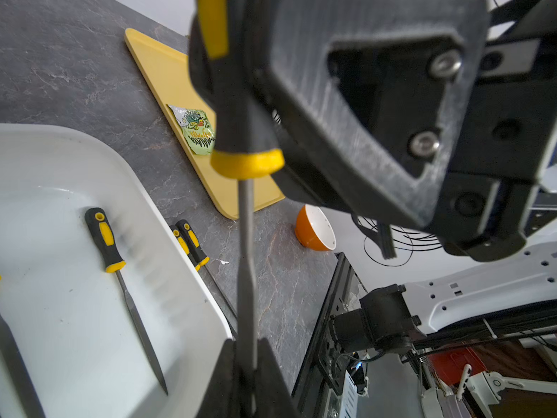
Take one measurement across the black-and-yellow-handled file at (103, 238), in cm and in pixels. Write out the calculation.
Physical span ~ 6.0 cm
Edges: (91, 208), (117, 270)
Span in the image = sqrt((117 - 91)**2 + (270 - 208)**2) = 67 px
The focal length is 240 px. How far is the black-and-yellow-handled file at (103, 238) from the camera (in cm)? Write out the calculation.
Depth = focal length * physical span / span in the image = 240 * 6.0 / 67 = 21.5 cm
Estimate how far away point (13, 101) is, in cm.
23.9
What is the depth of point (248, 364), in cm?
7.4
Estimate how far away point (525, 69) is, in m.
0.067
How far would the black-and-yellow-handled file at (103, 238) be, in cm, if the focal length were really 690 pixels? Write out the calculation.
Depth = focal length * physical span / span in the image = 690 * 6.0 / 67 = 61.8 cm
